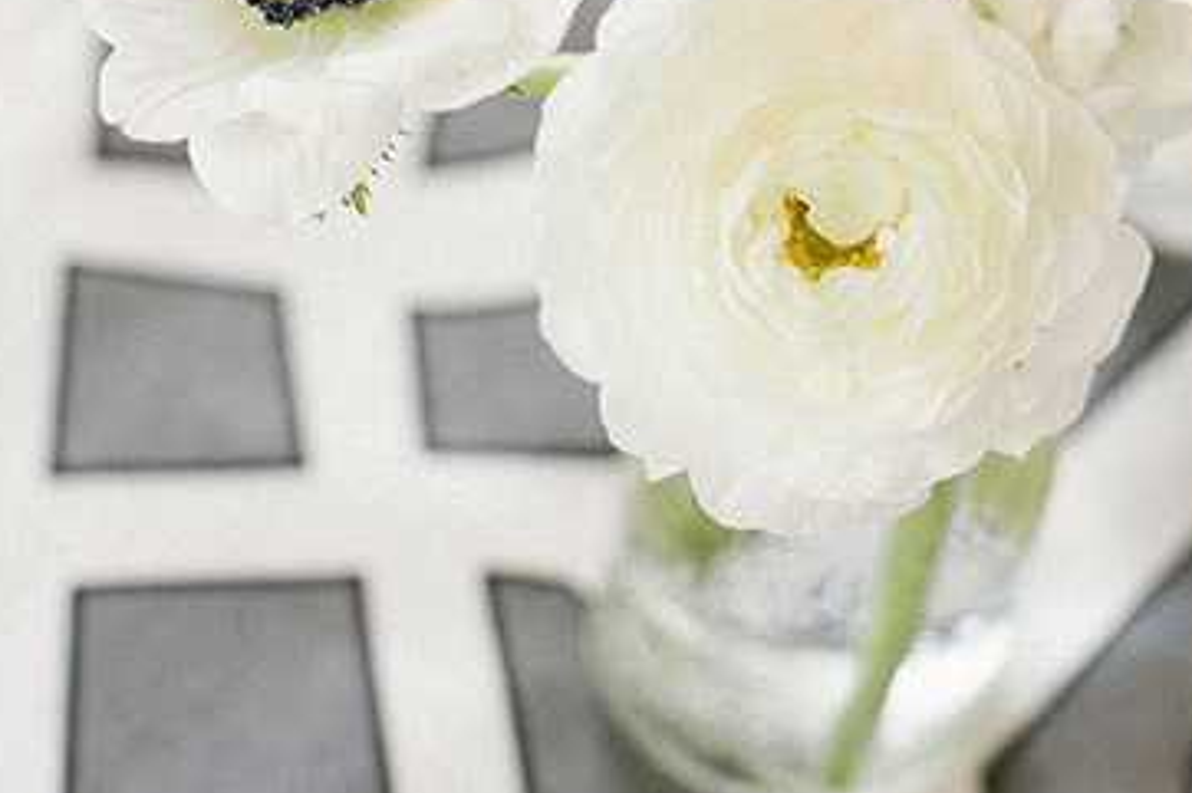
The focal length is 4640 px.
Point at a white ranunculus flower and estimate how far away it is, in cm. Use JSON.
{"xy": [824, 241], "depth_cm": 43.9}
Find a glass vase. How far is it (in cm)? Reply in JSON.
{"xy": [814, 639], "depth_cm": 53.4}
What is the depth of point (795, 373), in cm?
42.6
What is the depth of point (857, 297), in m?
0.424
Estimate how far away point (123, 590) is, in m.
0.575
